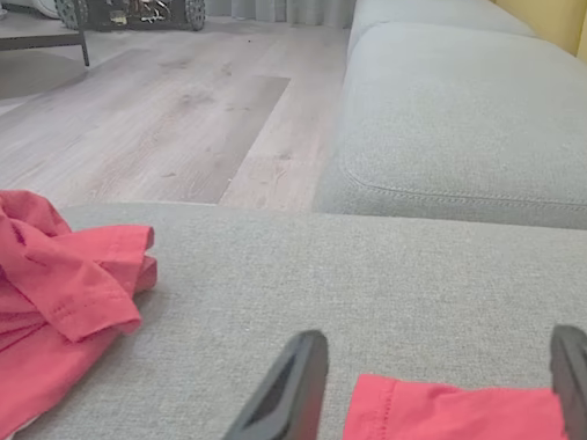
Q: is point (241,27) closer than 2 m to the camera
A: no
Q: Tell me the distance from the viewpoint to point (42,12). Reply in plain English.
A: Maybe 3.33 m.
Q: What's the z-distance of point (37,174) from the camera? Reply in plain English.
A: Looks like 1.50 m.
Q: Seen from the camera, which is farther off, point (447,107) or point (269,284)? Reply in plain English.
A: Point (447,107) is further away.
